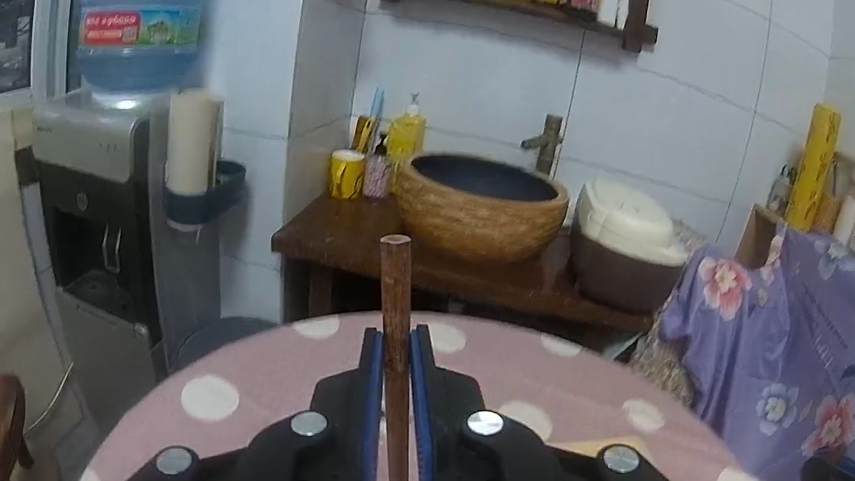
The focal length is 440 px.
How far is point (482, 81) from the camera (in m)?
1.12
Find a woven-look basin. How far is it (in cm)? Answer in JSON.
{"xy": [472, 206], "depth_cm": 79.8}
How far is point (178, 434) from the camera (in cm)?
38.8
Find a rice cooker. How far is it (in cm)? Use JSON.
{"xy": [628, 254], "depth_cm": 70.2}
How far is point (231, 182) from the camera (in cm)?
79.5
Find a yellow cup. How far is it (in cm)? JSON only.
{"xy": [345, 174], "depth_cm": 109.9}
